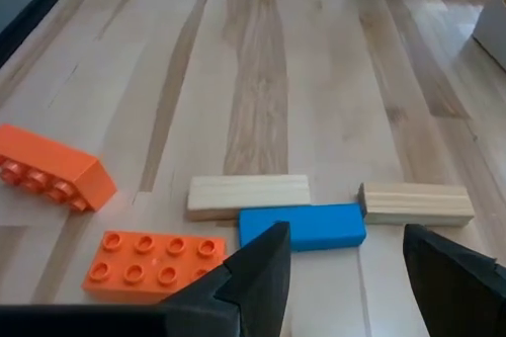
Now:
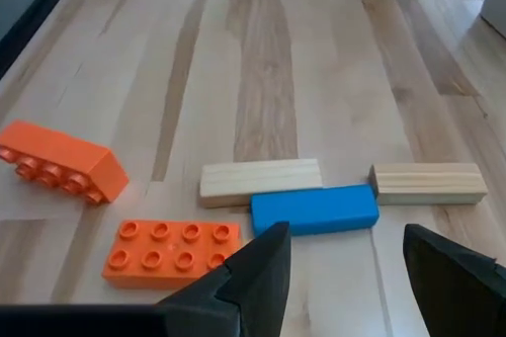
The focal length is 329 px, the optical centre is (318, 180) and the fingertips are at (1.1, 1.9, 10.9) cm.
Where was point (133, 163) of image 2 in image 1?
[121, 172]
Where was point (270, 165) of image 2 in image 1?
[260, 180]
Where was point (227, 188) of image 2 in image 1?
[215, 202]
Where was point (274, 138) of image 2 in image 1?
[265, 152]
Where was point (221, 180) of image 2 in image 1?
[209, 193]
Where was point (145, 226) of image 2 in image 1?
[129, 238]
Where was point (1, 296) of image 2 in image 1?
out of view
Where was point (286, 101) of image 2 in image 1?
[279, 116]
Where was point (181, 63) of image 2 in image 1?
[176, 72]
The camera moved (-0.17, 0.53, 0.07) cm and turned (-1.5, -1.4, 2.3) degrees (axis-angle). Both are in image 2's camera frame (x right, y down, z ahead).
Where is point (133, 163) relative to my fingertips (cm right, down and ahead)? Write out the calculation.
Match in image 1: (121, 172)
Lens distortion: small
With the camera's turn undone = (121, 172) rotated by (1.5, 1.4, -2.3) degrees = (131, 171)
Shift in y = 171 - 163 = 8 px, too small to triangulate
Depth by eye ~ 22.2 cm
Right of the camera ~ -12.7 cm
Down from the camera ~ -1.1 cm
Offset = (right, down, depth) - fingertips = (-12.7, -1.1, 22.2) - (1.1, 1.9, 10.9) = (-13.8, -3.0, 11.3) cm
If I closed now, would that point be between the fingertips? no
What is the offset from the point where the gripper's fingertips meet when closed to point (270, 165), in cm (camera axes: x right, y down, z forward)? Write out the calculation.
Match in image 1: (260, 180)
Lens distortion: small
With the camera's turn undone = (260, 180) rotated by (1.5, 1.4, -2.3) degrees = (268, 174)
Shift in y = 174 - 165 = 9 px, too small to triangulate
Depth by eye ~ 21.3 cm
Right of the camera = (x - centre x) * depth / focal length = (270 - 318) * 21.3 / 329 = -3.1 cm
Down from the camera = (y - centre y) * depth / focal length = (165 - 180) * 21.3 / 329 = -1.0 cm
Offset = (right, down, depth) - fingertips = (-3.1, -1.0, 21.3) - (1.1, 1.9, 10.9) = (-4.2, -2.9, 10.4) cm
If I closed now, would that point be between the fingertips? no
